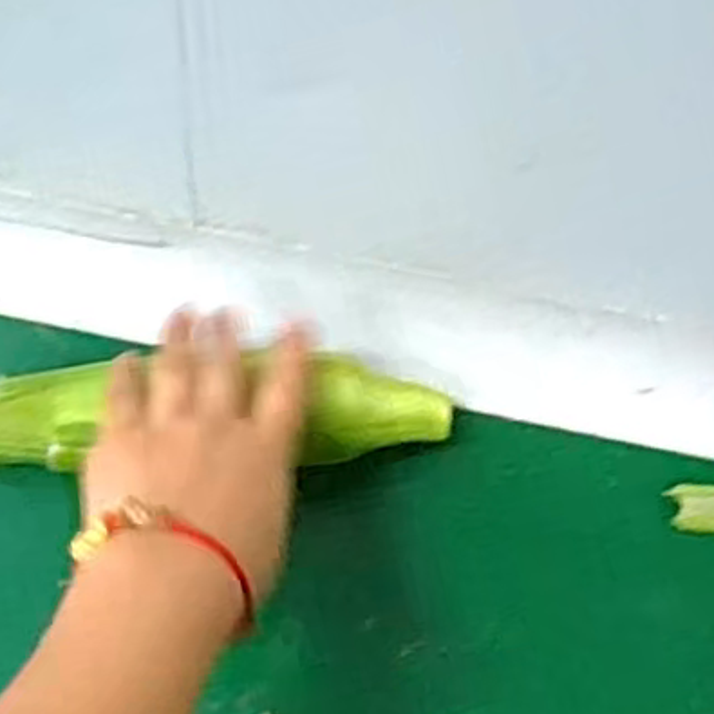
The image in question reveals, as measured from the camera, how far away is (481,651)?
1.681 ft

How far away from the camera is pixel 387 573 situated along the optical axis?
0.509 metres

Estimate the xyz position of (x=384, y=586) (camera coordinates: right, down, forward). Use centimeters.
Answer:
(1.3, 10.7, 50.8)

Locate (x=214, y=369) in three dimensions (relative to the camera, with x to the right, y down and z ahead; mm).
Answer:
(-62, 6, 472)

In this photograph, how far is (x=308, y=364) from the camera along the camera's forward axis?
1.615ft

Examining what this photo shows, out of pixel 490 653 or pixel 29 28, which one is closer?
pixel 490 653

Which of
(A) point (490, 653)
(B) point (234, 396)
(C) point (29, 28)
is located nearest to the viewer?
(B) point (234, 396)

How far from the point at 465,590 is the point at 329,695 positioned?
8.1 centimetres

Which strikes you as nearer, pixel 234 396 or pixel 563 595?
pixel 234 396

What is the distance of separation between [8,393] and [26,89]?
19.2cm

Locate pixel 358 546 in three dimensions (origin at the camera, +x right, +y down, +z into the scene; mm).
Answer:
(1, 89, 510)

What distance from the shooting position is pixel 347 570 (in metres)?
0.507

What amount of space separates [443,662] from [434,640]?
0.034 feet

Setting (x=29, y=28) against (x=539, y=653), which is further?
(x=29, y=28)

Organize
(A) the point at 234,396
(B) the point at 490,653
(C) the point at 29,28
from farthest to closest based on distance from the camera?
(C) the point at 29,28 → (B) the point at 490,653 → (A) the point at 234,396

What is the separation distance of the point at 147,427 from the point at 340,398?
101mm

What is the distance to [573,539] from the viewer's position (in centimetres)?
54.3

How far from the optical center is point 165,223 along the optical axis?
1.786 feet

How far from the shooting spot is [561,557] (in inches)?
21.21

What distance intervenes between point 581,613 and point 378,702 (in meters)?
0.113

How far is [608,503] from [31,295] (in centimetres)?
31.3

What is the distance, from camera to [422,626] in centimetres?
50.6

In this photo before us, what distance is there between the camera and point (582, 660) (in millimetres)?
530
